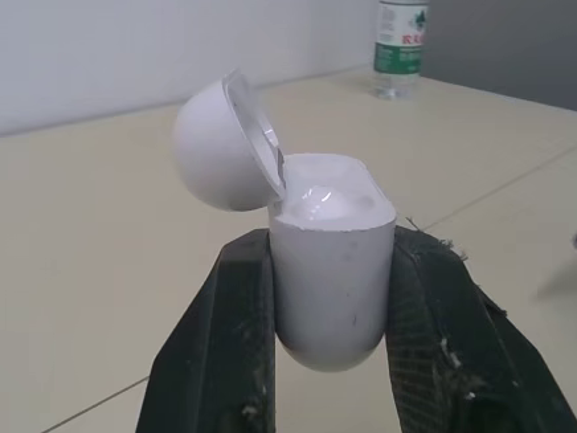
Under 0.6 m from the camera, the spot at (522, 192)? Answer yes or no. Yes.
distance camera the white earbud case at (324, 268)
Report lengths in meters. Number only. 0.078
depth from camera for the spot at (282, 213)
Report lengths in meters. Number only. 0.081
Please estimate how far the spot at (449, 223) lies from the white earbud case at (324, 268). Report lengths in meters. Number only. 0.341
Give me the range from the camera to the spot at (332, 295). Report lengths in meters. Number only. 0.080
